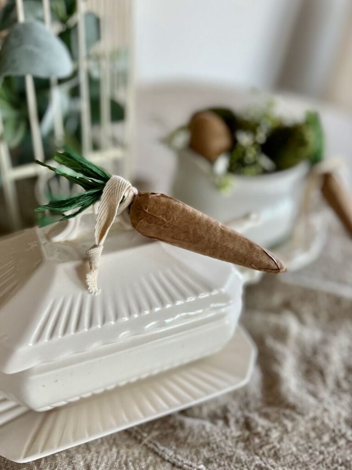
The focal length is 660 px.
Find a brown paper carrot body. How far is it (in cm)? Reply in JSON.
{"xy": [197, 232], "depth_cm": 43.3}
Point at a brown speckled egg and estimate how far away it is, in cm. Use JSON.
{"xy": [209, 135], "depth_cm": 62.6}
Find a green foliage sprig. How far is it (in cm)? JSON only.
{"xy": [81, 178], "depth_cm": 43.5}
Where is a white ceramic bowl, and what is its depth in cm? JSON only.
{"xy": [243, 196], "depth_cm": 63.8}
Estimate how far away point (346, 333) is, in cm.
60.1
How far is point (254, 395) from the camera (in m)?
0.532
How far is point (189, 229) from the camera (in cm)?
43.2
